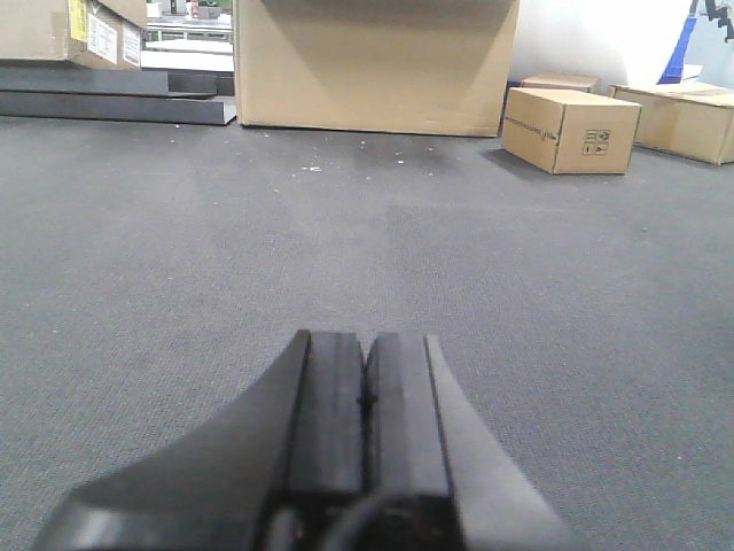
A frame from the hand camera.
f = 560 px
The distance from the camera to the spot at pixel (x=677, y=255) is 54.0 cm.
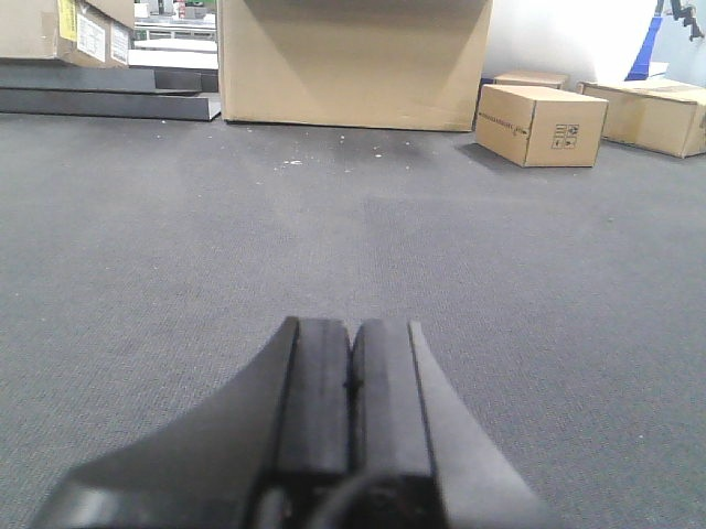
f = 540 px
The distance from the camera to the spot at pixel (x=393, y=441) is 7.9 cm.
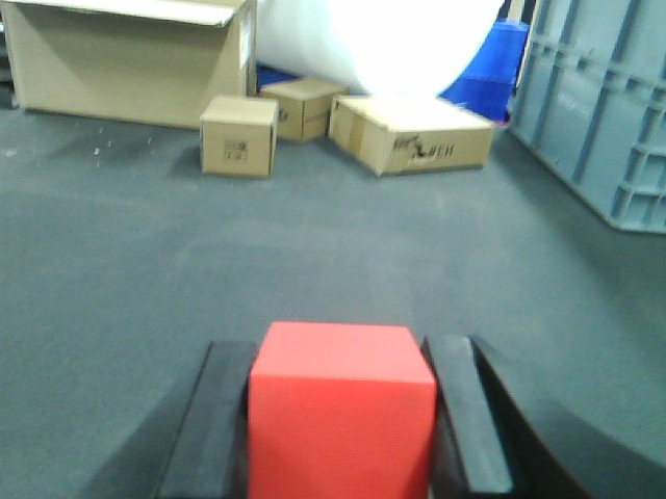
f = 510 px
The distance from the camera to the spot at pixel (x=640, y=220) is 79.5 cm.
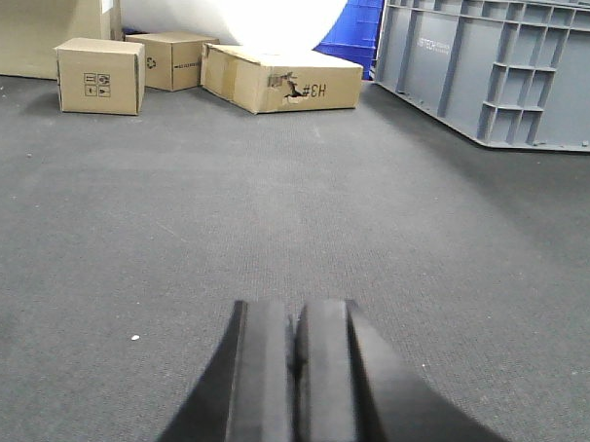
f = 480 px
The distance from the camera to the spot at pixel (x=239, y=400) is 7.7 cm.
